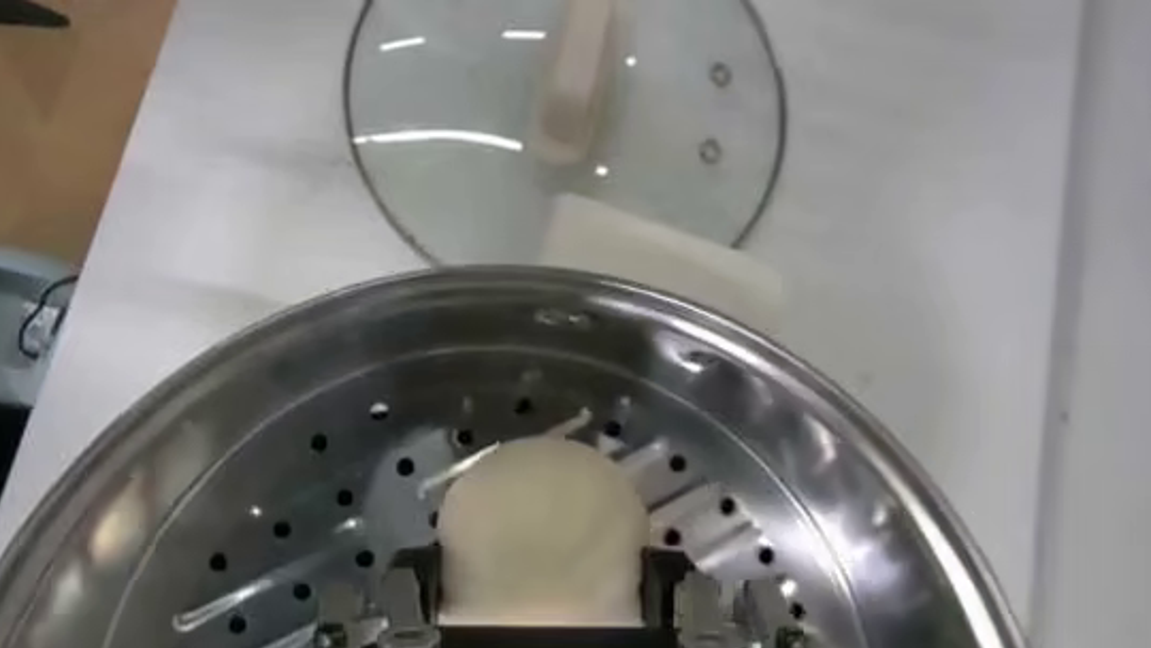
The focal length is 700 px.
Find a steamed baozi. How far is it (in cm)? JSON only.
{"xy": [536, 533], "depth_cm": 22.2}
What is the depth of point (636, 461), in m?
0.268
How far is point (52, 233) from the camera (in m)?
1.114
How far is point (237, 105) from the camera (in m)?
0.434
